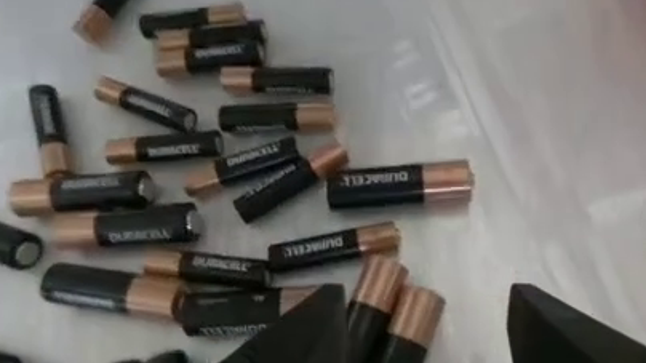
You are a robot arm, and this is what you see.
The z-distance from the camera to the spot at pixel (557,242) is 16 centimeters.
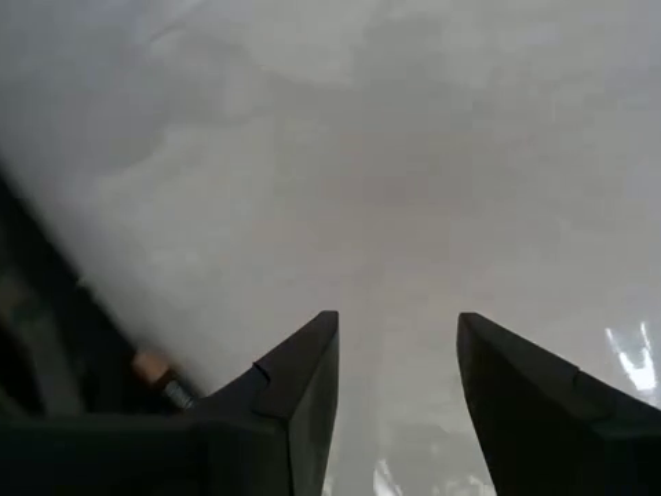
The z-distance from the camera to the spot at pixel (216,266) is 19 centimeters.
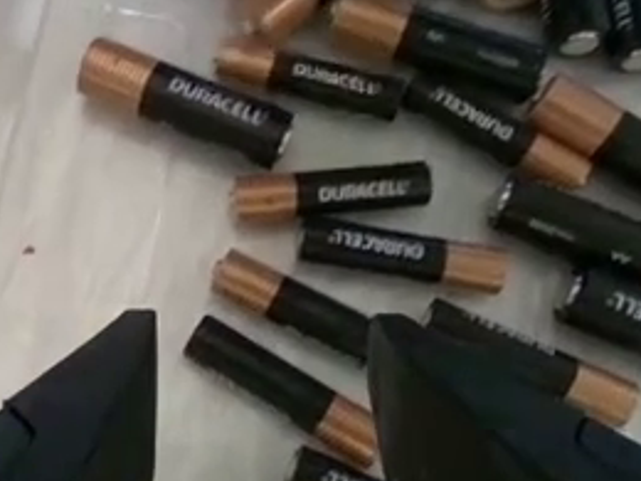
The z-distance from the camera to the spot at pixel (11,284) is 16 centimeters.
